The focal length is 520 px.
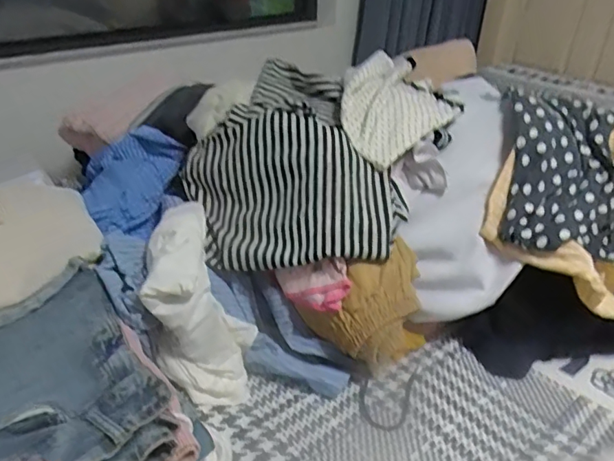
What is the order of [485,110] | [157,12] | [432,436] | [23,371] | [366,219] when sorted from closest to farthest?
[23,371] → [432,436] → [366,219] → [485,110] → [157,12]

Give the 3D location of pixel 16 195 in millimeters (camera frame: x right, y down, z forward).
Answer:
(-442, -53, 794)

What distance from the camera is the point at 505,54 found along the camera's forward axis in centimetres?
197.0

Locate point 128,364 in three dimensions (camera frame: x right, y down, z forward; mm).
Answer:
(-180, 134, 525)

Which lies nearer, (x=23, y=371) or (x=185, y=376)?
(x=23, y=371)

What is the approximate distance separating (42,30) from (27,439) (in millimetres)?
1187

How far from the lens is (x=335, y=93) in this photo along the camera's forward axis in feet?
2.894

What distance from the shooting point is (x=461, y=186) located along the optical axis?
2.581 feet

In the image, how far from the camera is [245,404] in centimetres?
66.6

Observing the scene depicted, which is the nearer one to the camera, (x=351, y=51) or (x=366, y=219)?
(x=366, y=219)

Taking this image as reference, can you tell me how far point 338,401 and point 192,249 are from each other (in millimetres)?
276

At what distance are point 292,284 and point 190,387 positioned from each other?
0.190 metres

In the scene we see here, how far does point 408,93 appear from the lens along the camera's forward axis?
0.853 metres

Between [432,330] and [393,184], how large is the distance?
0.777 ft

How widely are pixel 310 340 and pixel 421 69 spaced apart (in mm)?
750

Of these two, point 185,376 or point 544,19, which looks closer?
point 185,376

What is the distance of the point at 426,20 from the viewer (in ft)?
6.118

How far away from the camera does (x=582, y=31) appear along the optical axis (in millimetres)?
1760

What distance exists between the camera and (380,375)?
0.730m

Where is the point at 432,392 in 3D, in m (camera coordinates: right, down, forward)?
(0.171, 0.220, 0.710)

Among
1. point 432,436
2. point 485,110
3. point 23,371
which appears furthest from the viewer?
point 485,110

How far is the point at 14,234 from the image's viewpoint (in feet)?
2.361

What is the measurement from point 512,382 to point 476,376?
0.049 m
